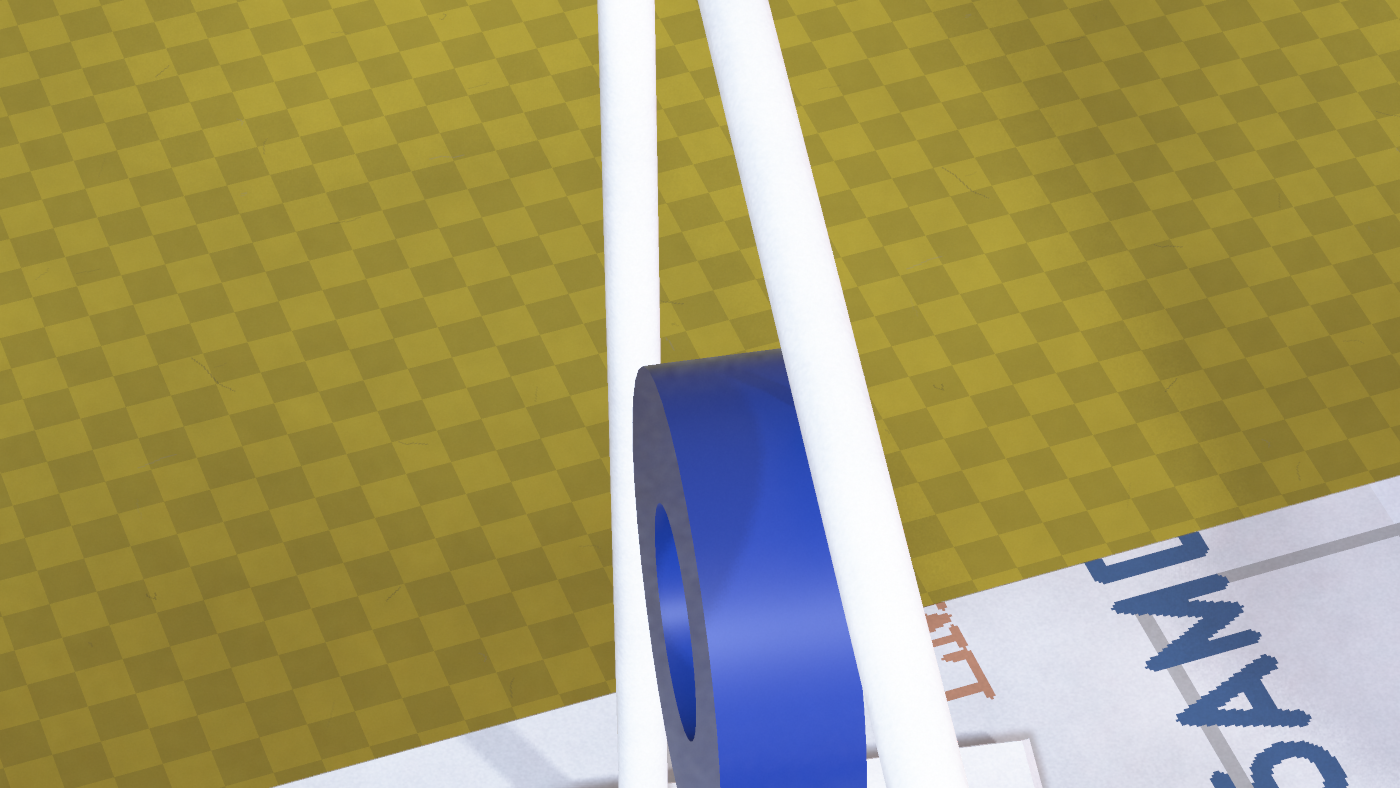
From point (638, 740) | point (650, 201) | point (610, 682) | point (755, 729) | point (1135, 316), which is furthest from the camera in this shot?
point (1135, 316)

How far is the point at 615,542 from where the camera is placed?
909 millimetres

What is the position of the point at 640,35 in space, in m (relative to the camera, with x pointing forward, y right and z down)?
(0.821, -0.010, -0.059)

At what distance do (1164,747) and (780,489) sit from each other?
0.388 m

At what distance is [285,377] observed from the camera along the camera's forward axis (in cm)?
213.2

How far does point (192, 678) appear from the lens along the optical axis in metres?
2.009

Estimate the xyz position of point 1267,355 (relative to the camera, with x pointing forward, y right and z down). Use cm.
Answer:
(213.8, 24.5, -1.7)

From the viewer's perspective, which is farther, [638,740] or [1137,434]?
[1137,434]

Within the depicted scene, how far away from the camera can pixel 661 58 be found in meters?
2.279

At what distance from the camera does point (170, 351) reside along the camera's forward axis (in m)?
2.144

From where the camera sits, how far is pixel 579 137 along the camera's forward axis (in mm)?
2241

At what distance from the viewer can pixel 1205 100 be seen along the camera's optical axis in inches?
88.82

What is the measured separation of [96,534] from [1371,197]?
0.587 metres

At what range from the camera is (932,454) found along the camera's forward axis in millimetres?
2097

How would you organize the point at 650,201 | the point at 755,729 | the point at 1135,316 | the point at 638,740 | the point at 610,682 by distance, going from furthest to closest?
the point at 1135,316
the point at 610,682
the point at 638,740
the point at 650,201
the point at 755,729

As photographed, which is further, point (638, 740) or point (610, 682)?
point (610, 682)

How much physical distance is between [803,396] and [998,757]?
1.241 feet

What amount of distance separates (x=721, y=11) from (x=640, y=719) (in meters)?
0.295

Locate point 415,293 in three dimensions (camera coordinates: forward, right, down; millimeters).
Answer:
(2169, -124, -44)

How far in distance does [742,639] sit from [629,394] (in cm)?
25.7

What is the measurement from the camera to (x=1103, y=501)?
6.812 ft

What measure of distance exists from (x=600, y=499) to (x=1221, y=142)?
0.355 metres

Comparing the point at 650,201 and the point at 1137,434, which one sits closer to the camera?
the point at 650,201
